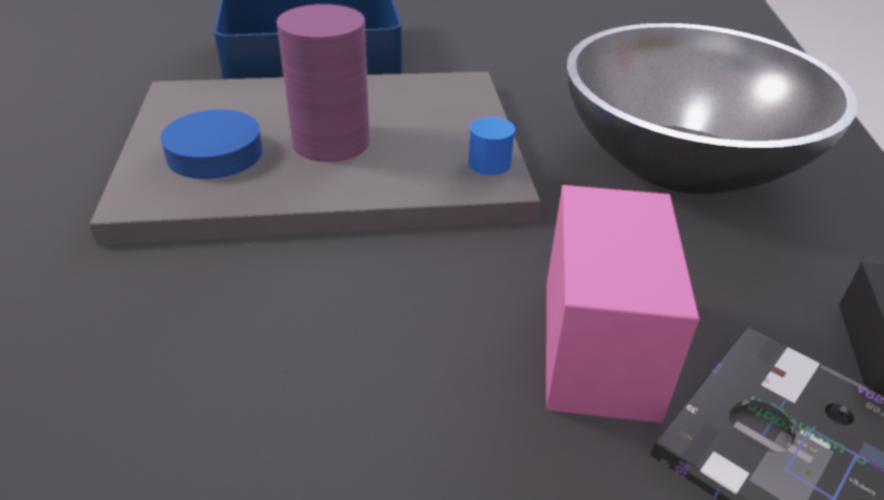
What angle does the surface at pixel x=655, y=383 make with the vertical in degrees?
About 0°
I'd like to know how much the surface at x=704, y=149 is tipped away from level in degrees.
About 83°
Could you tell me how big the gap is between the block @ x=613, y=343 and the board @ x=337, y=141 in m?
About 0.047 metres
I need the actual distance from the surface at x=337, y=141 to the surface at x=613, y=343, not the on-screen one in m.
About 0.186 metres
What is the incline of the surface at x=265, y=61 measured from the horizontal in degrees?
About 90°
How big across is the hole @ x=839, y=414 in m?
About 0.010 metres
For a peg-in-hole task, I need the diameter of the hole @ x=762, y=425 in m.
About 0.022 metres
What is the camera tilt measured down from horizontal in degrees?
About 39°
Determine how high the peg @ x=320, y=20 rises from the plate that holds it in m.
About 0.067 metres
